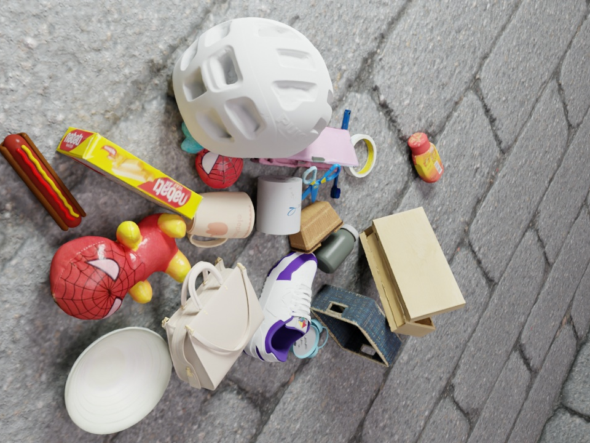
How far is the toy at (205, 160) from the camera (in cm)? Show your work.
Endpoints: (181, 144), (237, 179)
Physical size ≈ 11.2 cm
Size in the image = √((237 − 181)² + (179 − 144)²) = 66 px
Focal length ≈ 560 px
Distance = focal length × physical size ÷ size in the image = 560 × 11.2 ÷ 66 = 95.0 cm
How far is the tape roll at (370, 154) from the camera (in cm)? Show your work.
Endpoints: (366, 134), (357, 177)
Physical size ≈ 9.6 cm
Size in the image = √((366 − 357)² + (177 − 134)²) = 44 px
Distance = focal length × physical size ÷ size in the image = 560 × 9.6 ÷ 44 = 122.2 cm
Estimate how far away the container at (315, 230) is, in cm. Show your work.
Endpoints: (290, 247), (333, 207)
Physical size ≈ 11.8 cm
Size in the image = √((333 − 290)² + (247 − 207)²) = 59 px
Distance = focal length × physical size ÷ size in the image = 560 × 11.8 ÷ 59 = 112.0 cm
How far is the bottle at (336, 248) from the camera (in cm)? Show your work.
Endpoints: (353, 227), (318, 268)
Physical size ≈ 11.7 cm
Size in the image = √((353 − 318)² + (268 − 227)²) = 54 px
Distance = focal length × physical size ÷ size in the image = 560 × 11.7 ÷ 54 = 121.3 cm
